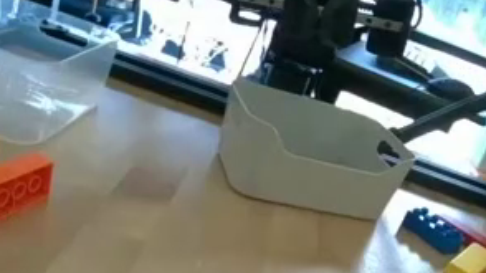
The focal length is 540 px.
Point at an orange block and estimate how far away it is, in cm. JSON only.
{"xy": [10, 186], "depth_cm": 38.2}
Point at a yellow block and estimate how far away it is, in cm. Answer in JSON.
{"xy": [470, 265], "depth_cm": 55.3}
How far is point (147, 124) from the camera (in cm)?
64.1
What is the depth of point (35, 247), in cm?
36.8
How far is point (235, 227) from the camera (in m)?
0.493
